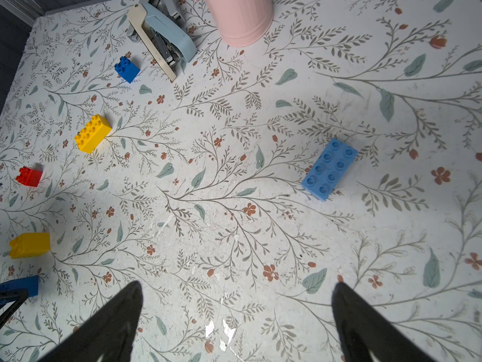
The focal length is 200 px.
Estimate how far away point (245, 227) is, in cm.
26.8
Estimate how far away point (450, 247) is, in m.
0.20
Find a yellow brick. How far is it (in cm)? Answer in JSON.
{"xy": [92, 134], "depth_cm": 36.8}
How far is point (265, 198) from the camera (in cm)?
26.8
